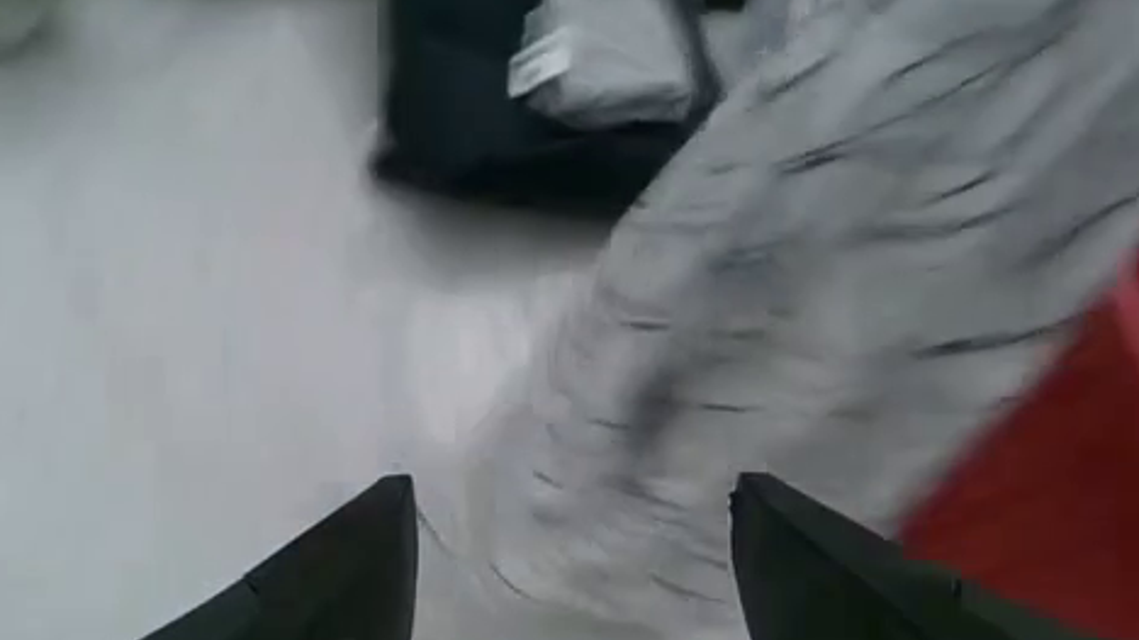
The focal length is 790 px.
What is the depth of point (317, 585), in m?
0.071
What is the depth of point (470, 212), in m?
0.564
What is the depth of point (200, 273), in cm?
50.0
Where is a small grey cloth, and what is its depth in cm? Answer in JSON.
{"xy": [599, 66], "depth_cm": 53.3}
